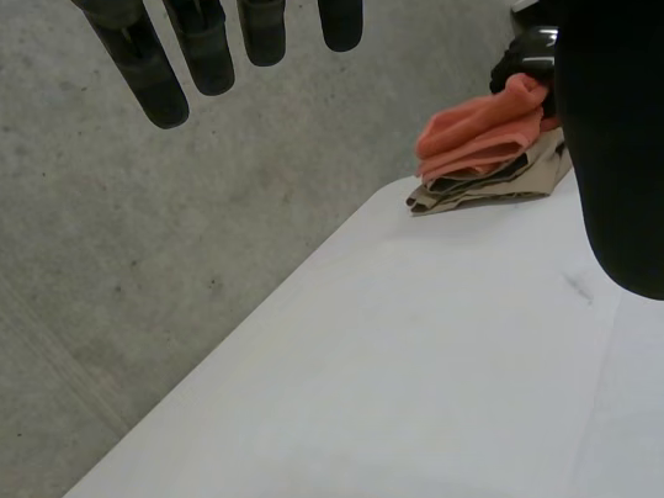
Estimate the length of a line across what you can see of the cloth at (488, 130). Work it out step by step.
Actual size ≈ 19.2 cm
Opposite edges: (418, 166), (543, 103)
Size in the image = √((543 − 418)² + (166 − 103)²) = 140 px
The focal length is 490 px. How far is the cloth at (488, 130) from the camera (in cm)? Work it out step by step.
Distance = focal length × actual size / size in the image = 490 × 19.2 / 140 = 67.2 cm
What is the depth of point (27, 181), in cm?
57.2
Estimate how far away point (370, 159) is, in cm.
101.7
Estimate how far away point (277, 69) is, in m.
0.870
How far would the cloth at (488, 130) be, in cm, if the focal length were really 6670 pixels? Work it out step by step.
Distance = focal length × actual size / size in the image = 6670 × 19.2 / 140 = 914.7 cm
